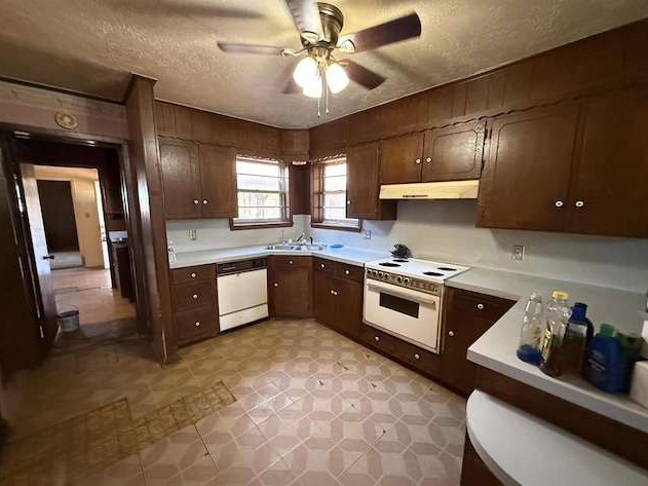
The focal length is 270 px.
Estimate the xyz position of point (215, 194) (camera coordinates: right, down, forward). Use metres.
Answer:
(-1.28, -0.57, 3.14)

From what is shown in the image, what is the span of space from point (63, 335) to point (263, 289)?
2352 millimetres

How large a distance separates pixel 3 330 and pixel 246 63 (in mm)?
3085

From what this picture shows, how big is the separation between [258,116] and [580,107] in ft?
9.50

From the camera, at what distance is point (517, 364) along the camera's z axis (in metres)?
1.01

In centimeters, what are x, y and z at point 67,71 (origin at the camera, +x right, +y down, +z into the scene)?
(-199, -133, 207)

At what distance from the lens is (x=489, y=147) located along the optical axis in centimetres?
206

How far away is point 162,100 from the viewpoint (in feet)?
8.71

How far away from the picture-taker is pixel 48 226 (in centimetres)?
763

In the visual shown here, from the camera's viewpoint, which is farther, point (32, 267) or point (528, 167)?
point (32, 267)

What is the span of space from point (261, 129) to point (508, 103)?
2.68m

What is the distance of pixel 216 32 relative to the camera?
1620 millimetres

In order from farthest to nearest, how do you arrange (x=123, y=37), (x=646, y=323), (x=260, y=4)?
1. (x=123, y=37)
2. (x=260, y=4)
3. (x=646, y=323)

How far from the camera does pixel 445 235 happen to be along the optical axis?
105 inches

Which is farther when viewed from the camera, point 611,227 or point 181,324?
point 181,324

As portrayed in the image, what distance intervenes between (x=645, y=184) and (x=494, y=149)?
84 cm

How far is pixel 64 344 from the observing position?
9.56ft

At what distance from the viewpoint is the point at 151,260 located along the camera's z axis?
8.10 ft

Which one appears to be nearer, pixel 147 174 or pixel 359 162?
pixel 147 174

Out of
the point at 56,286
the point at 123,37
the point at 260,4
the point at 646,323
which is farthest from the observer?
the point at 56,286

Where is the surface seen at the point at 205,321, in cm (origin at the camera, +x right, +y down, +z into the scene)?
(-129, 85, 292)

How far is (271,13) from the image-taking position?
145 centimetres

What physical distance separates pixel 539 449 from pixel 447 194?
1781 millimetres
